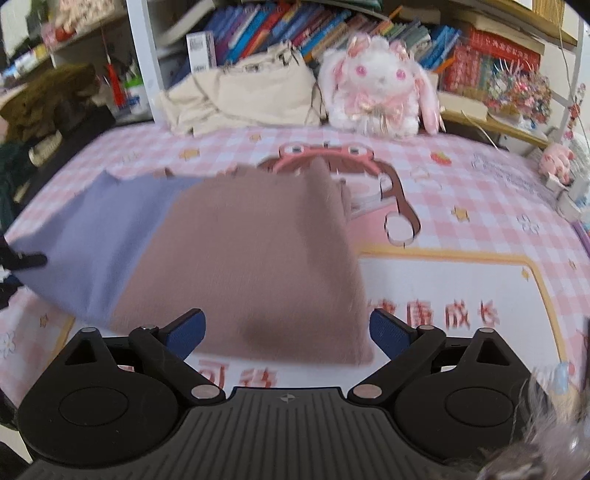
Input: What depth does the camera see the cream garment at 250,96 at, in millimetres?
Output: around 443 mm
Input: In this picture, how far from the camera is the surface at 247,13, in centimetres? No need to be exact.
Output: around 40 cm
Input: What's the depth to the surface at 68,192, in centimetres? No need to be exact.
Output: around 37 cm
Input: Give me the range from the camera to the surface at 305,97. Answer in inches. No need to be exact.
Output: around 17 in
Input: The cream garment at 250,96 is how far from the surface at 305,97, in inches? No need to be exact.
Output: around 4 in
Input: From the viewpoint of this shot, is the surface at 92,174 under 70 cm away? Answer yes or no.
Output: yes
